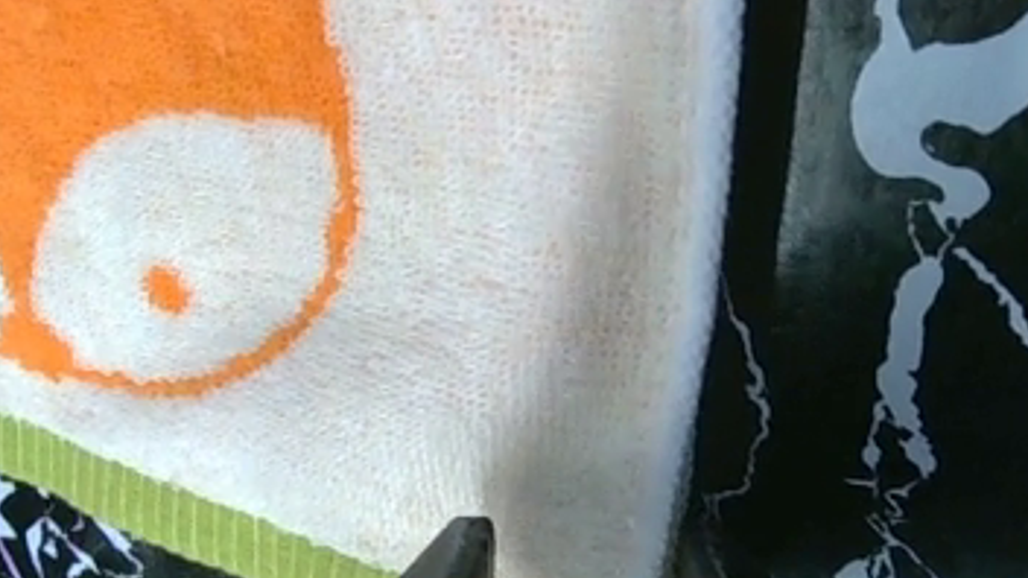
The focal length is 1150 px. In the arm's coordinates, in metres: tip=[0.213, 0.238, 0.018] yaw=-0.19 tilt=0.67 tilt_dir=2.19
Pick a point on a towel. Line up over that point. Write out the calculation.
Towel: pixel (194, 94)
Going straight down, the gripper lands at: (589, 545)
Error right in the image ≈ -0.059 m
Error up in the image ≈ 0.055 m
Image right, in the arm's axes = (cos(yaw), sin(yaw)) = (cos(-0.19), sin(-0.19)) = (0.982, -0.189)
Image up, in the arm's axes = (-sin(yaw), cos(yaw)) = (0.189, 0.982)
Move = error right * image right + error up * image up = -0.059 * (0.982, -0.189) + 0.055 * (0.189, 0.982) = (-0.048, 0.065) m
Goal = tip + move = (0.213, 0.238) + (-0.048, 0.065) = (0.165, 0.303) m
Length of the move = sqrt((-0.048)^2 + 0.065^2) = 0.081 m
Lined up before moving (within 0.02 m)? 0.081 >= 0.02, so no
